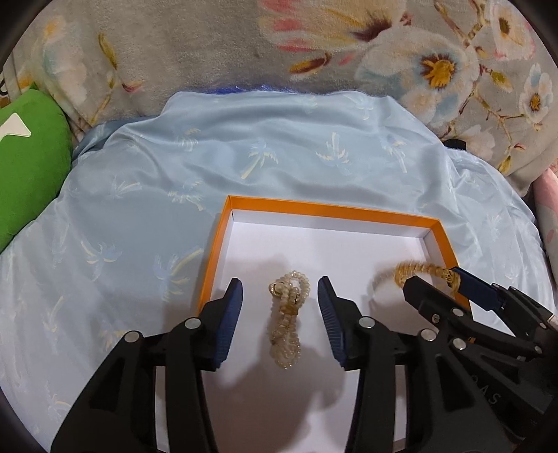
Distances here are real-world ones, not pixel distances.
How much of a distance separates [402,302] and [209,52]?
0.349 metres

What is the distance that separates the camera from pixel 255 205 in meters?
0.176

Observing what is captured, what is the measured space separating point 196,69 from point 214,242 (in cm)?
24.3

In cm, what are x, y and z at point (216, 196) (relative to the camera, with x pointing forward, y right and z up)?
(20.6, -6.2, 3.0)

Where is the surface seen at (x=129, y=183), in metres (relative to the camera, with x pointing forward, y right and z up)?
(0.201, -0.172, 0.049)

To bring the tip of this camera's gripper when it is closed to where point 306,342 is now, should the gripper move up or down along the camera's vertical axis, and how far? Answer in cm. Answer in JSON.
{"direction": "down", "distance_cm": 4.4}

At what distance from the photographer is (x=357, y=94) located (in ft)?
0.776

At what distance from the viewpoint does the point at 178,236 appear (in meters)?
0.174

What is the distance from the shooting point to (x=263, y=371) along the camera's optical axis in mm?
116

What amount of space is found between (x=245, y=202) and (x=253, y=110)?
4.96 inches

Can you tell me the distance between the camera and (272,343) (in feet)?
0.415

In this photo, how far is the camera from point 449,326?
0.073 metres

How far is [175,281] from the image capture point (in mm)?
149

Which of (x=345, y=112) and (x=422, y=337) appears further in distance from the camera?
(x=345, y=112)

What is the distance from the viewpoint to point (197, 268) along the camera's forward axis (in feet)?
0.519

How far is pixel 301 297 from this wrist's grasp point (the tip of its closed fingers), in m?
0.031

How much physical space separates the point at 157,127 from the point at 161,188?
9.5 centimetres

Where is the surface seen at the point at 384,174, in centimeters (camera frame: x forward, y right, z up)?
(22.3, 12.2, 6.1)

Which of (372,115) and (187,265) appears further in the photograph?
(372,115)

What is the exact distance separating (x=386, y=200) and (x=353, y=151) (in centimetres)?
6.8

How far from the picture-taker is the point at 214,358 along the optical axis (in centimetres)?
6.3

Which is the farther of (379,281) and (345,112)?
(345,112)

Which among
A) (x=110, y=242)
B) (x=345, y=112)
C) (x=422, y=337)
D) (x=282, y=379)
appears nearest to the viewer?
(x=422, y=337)

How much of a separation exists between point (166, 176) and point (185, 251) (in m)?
0.097

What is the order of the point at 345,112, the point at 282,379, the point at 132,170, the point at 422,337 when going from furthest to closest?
1. the point at 345,112
2. the point at 132,170
3. the point at 282,379
4. the point at 422,337

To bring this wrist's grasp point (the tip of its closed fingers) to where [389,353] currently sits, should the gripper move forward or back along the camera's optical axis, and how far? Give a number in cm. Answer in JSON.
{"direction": "back", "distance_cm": 7.3}

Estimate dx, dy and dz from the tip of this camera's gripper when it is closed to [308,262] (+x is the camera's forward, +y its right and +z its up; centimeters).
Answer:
(3.9, 2.4, 0.6)
